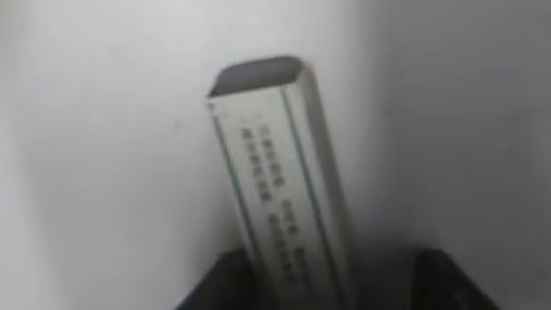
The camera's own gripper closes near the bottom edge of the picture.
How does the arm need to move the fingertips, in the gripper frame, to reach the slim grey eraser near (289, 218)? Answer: left: 0.7 centimeters, up: 2.0 centimeters, back: 0.7 centimeters
